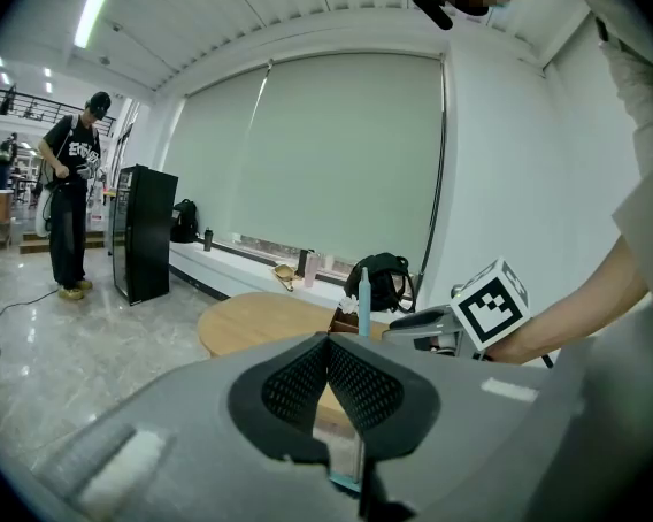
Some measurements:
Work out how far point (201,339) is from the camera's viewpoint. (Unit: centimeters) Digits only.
43.5

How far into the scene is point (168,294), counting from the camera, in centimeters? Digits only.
126.0

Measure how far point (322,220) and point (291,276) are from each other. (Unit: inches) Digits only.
18.9

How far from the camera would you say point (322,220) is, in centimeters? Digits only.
127.5

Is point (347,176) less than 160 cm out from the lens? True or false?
true

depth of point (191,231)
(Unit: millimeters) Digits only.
1644

